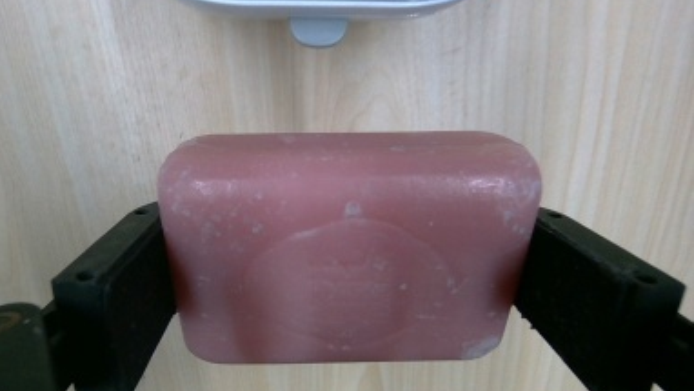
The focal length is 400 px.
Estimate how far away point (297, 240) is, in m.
0.077
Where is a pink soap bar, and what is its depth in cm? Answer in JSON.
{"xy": [349, 237], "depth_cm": 7.7}
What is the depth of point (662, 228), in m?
0.220
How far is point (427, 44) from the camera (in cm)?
18.0
